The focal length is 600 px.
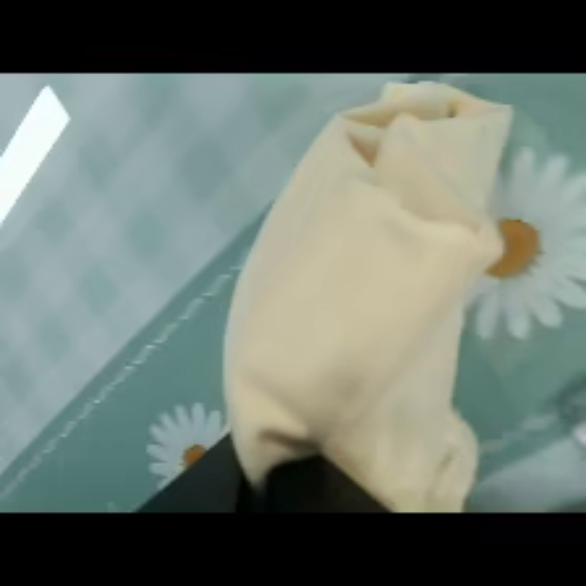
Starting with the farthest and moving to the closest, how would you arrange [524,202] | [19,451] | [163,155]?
1. [19,451]
2. [163,155]
3. [524,202]

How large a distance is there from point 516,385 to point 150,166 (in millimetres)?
330

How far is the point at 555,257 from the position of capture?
1.214 ft

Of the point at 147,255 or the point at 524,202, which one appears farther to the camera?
the point at 147,255

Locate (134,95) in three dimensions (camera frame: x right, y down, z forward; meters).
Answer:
(-0.098, -0.190, 0.493)

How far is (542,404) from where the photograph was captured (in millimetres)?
396

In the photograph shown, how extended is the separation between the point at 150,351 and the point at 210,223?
0.449ft

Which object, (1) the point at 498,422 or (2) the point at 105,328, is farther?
(2) the point at 105,328

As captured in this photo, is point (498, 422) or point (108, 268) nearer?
point (498, 422)

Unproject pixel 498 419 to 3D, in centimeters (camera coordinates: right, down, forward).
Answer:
(16.7, 6.4, 41.1)

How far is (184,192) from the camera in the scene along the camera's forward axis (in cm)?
49.2

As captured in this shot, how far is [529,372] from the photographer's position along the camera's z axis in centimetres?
39.5

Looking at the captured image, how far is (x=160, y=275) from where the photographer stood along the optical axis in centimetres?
52.3

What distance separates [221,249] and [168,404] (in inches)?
6.37

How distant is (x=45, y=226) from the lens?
57.5 cm

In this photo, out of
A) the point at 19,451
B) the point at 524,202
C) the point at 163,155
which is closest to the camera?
the point at 524,202

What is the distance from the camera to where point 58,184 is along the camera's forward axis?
0.555 m

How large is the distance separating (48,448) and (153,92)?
384mm

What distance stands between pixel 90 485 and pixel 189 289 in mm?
258

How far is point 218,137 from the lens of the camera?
18.31 inches

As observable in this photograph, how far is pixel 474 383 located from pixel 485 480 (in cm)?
7.1

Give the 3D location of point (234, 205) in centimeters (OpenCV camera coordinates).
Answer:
(-1.6, -9.6, 47.2)

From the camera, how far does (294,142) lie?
0.435 meters
